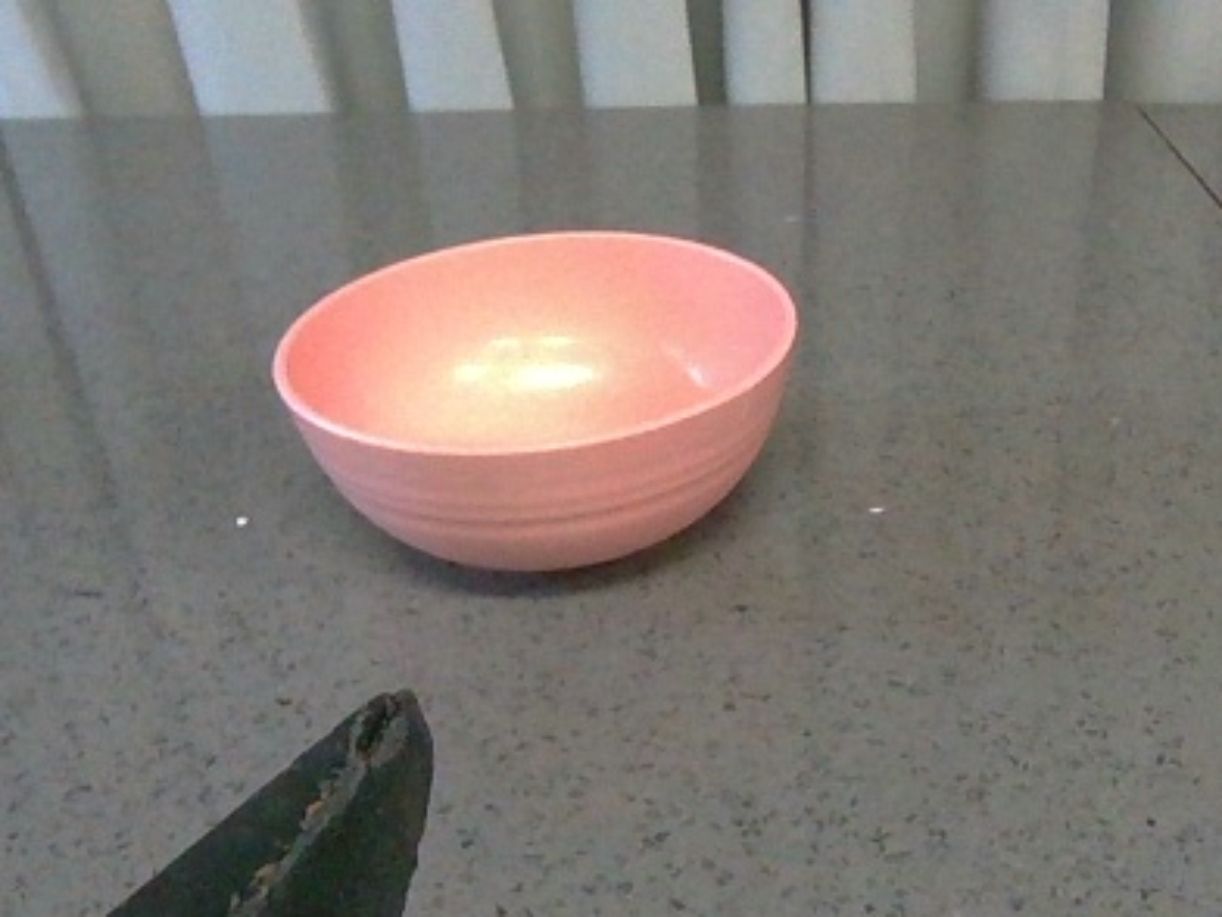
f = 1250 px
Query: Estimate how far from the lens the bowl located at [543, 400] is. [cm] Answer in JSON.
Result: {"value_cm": 40.2}
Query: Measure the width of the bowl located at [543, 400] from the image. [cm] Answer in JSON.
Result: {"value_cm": 12.0}
